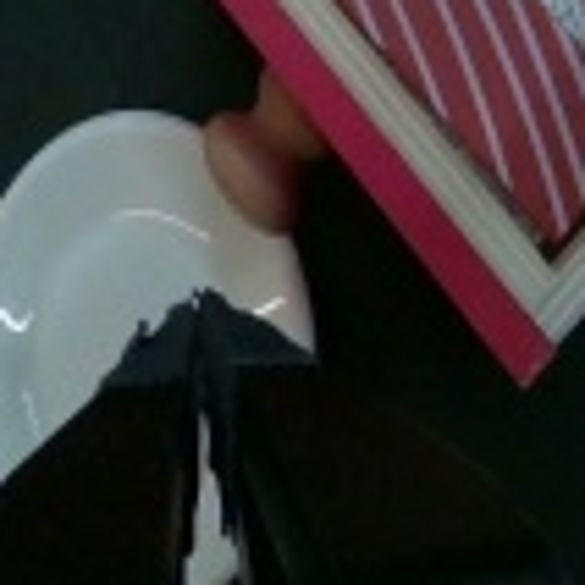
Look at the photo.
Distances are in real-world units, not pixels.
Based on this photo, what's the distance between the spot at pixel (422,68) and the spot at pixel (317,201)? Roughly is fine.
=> The distance separating the spot at pixel (422,68) and the spot at pixel (317,201) is roughly 55 millimetres.
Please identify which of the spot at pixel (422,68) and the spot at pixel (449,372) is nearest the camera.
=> Of the spot at pixel (422,68) and the spot at pixel (449,372), the shallower in depth is the spot at pixel (422,68).
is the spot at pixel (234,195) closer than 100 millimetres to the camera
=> No.
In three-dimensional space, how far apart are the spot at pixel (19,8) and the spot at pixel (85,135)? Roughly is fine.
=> As the crow flies, the spot at pixel (19,8) to the spot at pixel (85,135) is 42 millimetres.
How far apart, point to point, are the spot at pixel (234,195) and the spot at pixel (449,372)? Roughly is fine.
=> The 3D distance between the spot at pixel (234,195) and the spot at pixel (449,372) comes to 73 millimetres.
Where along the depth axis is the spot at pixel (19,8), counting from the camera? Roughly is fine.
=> The scene depth at the spot at pixel (19,8) is 245 millimetres.
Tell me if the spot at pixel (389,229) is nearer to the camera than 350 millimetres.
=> Yes.
